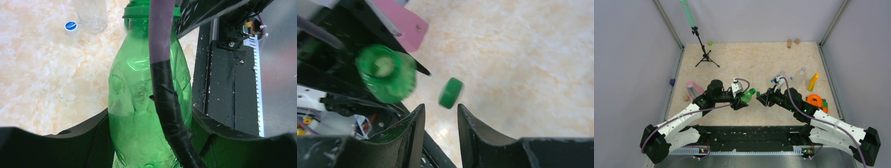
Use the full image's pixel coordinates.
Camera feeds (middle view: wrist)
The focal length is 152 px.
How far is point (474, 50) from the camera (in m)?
0.388
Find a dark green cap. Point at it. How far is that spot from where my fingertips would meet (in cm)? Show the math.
Where the fingertips would meet: at (441, 105), depth ≈ 14.9 cm
Dark green cap: at (450, 92), depth ≈ 14.0 cm
Forward = object depth - fingertip depth = 14.0 - 14.9 = -0.9 cm
Right of the fingertips ≈ 0.9 cm
Down from the fingertips ≈ -1.3 cm
Total distance = √(forward² + right² + down²) = √((-0.9)² + 0.9² + (-1.3)²) = 1.8 cm
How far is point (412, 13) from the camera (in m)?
0.465
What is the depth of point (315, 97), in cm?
35.7
